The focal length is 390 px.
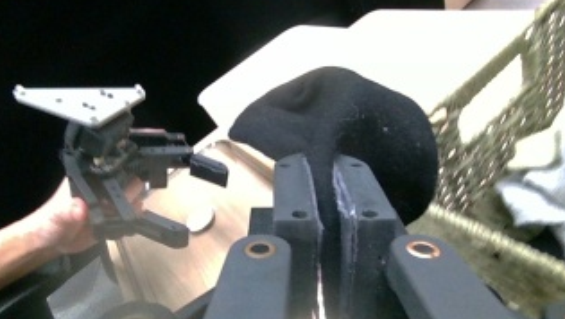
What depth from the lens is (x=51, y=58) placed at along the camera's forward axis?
1.122m

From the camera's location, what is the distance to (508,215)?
0.292m

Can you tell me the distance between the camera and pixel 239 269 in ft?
0.216

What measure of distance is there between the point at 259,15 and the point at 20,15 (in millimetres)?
754

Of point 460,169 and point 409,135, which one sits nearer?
point 409,135

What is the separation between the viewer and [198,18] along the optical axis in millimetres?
1327

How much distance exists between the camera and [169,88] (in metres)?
1.341

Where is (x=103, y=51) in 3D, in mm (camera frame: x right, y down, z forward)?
(-550, -333, 1192)

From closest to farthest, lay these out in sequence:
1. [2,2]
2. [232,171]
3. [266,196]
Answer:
[266,196], [232,171], [2,2]

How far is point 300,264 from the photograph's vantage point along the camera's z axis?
3.10 inches

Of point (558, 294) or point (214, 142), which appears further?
point (214, 142)

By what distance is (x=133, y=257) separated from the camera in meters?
0.468

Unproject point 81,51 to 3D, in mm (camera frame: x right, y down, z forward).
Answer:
(-600, -324, 1159)

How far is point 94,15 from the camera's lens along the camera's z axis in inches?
45.25

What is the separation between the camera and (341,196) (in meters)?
0.091

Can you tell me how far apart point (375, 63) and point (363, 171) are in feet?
1.398

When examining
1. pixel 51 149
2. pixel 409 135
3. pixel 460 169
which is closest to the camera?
pixel 409 135

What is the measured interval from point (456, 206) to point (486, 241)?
142 mm

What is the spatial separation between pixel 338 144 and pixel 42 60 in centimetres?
124.5

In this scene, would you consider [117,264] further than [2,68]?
No

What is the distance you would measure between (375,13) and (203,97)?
0.364m

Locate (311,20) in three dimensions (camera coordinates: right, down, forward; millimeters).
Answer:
(116, -560, 1572)

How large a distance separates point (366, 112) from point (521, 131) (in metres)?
0.245
